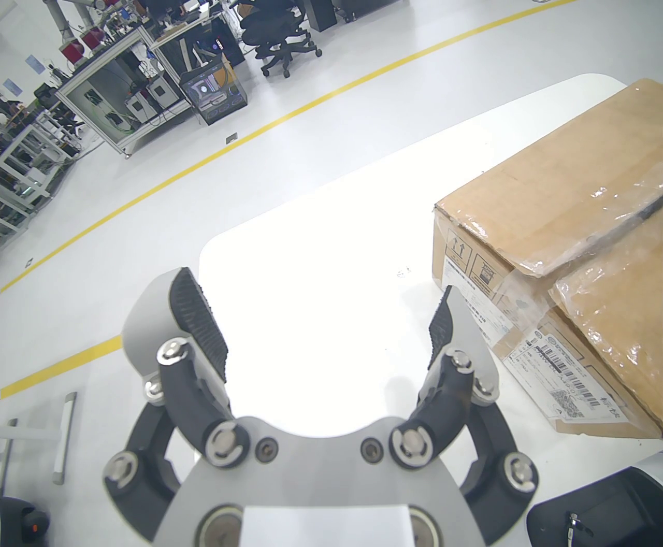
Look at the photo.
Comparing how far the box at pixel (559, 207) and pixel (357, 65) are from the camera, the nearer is the box at pixel (559, 207).
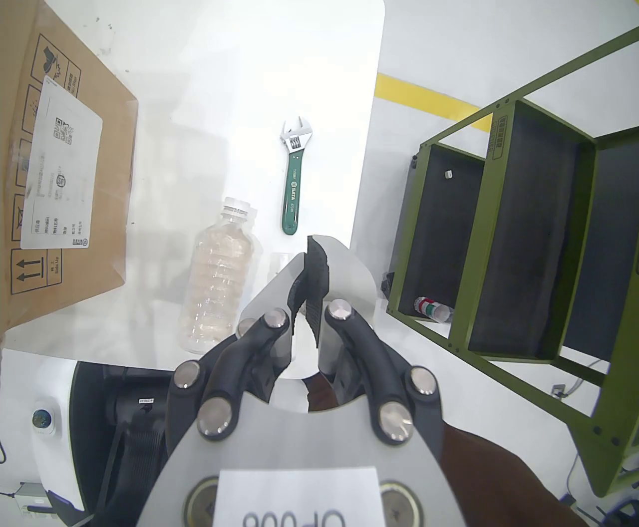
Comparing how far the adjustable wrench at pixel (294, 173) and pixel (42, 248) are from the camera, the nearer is pixel (42, 248).
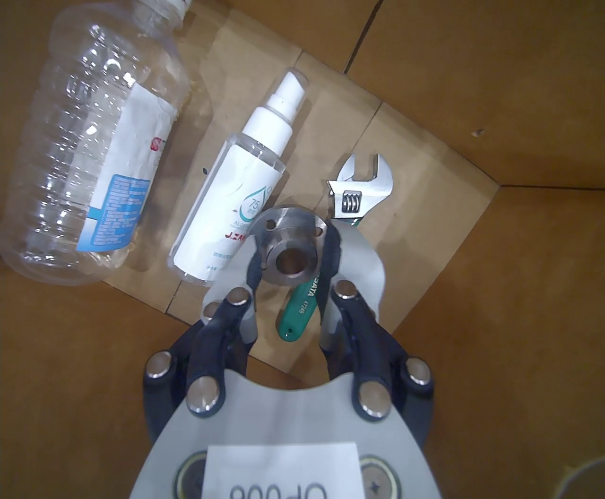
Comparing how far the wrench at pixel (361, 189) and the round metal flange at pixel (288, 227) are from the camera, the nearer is the round metal flange.
